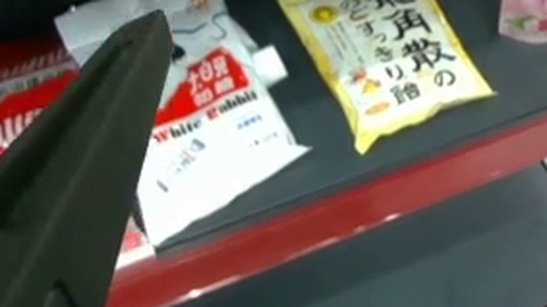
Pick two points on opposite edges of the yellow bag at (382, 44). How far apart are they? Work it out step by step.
True size ≈ 12.6 cm
Endpoints: (324, 75), (442, 13)
Size in pixels = sqrt((442 - 324)^2 + (75 - 13)^2) = 133 px
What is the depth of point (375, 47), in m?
0.56
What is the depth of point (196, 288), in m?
0.48
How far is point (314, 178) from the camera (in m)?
0.50
